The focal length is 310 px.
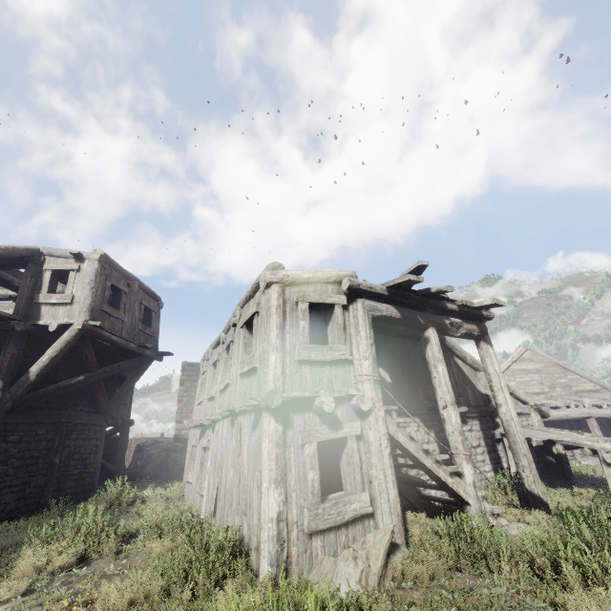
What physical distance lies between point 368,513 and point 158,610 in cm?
342

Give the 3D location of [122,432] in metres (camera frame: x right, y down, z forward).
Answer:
(-9.30, 6.49, 15.55)

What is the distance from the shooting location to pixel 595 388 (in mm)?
18125

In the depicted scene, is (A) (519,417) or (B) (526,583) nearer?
(B) (526,583)

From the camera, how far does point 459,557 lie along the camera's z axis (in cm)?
470

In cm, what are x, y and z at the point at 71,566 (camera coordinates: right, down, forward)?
(-434, 483, 565)

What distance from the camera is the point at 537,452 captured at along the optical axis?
1134cm

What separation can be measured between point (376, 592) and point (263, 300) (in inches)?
198

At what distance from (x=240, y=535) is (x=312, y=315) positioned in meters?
5.40

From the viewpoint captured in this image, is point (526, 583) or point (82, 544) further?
point (82, 544)

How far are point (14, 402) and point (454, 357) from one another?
14828mm

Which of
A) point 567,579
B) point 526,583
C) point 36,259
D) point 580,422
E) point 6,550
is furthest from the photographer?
point 580,422

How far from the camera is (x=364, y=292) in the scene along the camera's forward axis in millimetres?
7316

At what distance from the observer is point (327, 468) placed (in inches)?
290

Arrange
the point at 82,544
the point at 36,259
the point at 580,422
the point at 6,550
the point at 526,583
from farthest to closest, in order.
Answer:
the point at 580,422 > the point at 36,259 > the point at 6,550 > the point at 82,544 > the point at 526,583

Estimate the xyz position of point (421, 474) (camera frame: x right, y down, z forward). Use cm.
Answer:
(332, 484, 873)

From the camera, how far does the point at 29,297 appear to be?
10703 millimetres

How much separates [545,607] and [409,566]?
61.9 inches

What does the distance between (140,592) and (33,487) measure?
370 inches

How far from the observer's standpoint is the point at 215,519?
23.6 feet

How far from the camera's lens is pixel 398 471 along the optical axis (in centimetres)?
830

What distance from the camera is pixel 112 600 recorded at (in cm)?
410
